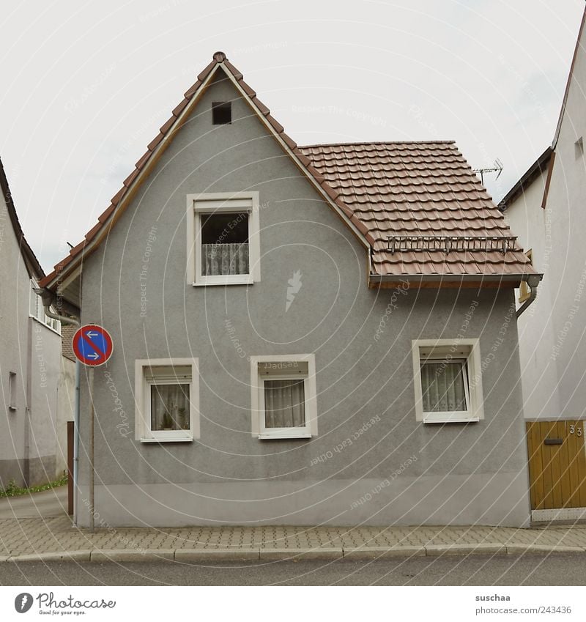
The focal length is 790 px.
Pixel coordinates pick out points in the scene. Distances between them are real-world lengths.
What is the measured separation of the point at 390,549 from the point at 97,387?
5.34 m

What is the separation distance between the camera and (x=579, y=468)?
1298 centimetres

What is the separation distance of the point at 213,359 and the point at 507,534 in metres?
5.18

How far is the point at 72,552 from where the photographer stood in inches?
396

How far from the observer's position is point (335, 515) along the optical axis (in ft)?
40.0

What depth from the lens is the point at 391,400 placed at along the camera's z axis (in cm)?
1247

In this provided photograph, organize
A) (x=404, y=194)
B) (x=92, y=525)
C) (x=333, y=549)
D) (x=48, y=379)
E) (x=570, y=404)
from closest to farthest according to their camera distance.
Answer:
(x=333, y=549) < (x=92, y=525) < (x=404, y=194) < (x=570, y=404) < (x=48, y=379)

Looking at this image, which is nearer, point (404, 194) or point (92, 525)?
point (92, 525)

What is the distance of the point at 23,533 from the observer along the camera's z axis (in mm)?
11852

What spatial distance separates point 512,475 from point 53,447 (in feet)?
57.8

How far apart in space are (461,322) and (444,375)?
3.08ft

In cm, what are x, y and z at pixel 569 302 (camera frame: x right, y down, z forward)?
(631, -20, 1792)

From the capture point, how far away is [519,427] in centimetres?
1248

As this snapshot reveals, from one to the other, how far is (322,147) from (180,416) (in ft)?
22.5

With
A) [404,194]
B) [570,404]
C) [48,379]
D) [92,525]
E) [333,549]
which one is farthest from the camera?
[48,379]

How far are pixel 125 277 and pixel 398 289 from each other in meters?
4.44

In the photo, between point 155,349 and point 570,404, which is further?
point 570,404

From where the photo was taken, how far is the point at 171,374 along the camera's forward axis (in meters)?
12.8

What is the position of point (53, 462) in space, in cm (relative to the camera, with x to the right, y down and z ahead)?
(-774, 491, 2544)

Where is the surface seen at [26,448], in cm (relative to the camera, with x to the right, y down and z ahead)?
(-755, 388, 2227)

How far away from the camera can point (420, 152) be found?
638 inches

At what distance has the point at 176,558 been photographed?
9.88 m

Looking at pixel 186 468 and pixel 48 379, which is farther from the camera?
pixel 48 379
